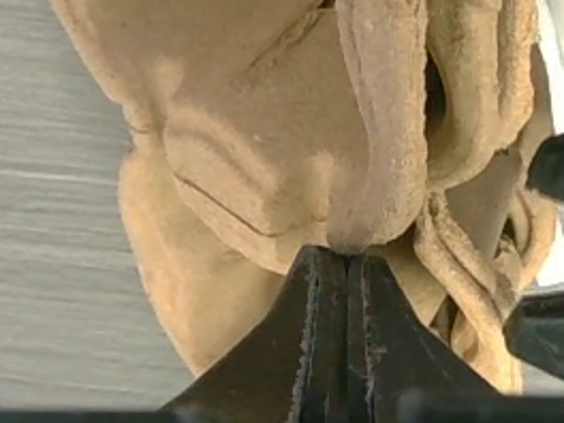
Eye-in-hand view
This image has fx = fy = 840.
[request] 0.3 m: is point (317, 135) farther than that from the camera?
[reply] No.
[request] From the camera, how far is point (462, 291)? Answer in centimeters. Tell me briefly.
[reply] In this image, the depth of point (462, 291) is roughly 17.0 cm.
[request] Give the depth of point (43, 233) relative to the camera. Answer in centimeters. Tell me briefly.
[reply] Relative to the camera, point (43, 233) sits at a depth of 35.0 cm.
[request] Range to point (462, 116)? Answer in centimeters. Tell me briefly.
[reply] The depth of point (462, 116) is 13.5 cm.
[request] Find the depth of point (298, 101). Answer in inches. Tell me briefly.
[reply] Seen from the camera, point (298, 101) lies at a depth of 6.1 in.
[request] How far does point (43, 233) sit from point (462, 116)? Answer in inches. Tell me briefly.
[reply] The straight-line distance between point (462, 116) and point (43, 233) is 9.8 in.
